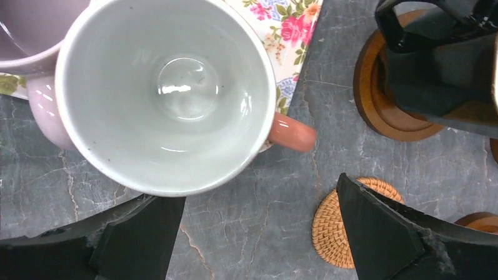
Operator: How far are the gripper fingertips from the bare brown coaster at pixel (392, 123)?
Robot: That's about 15.0 centimetres.
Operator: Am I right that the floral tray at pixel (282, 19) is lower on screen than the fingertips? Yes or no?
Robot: No.
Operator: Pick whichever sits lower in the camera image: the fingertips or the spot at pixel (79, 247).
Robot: The spot at pixel (79, 247) is lower in the camera image.
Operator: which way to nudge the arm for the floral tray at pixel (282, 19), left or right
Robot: Confirmed: right.
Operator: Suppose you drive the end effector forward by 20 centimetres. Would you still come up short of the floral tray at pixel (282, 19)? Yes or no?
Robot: no
